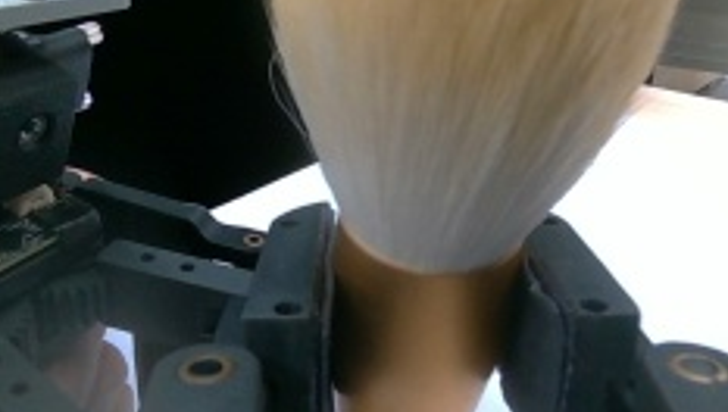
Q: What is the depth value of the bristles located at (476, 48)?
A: 6 centimeters
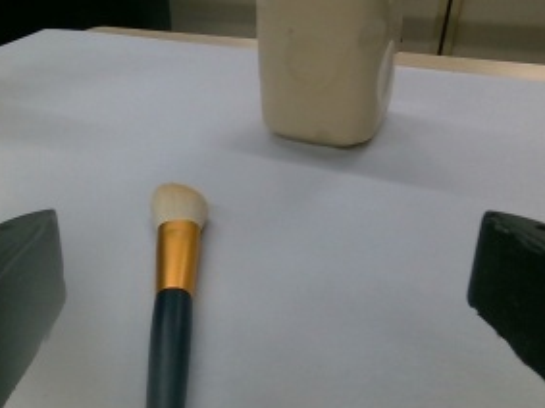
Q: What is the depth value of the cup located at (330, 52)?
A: 25 centimeters
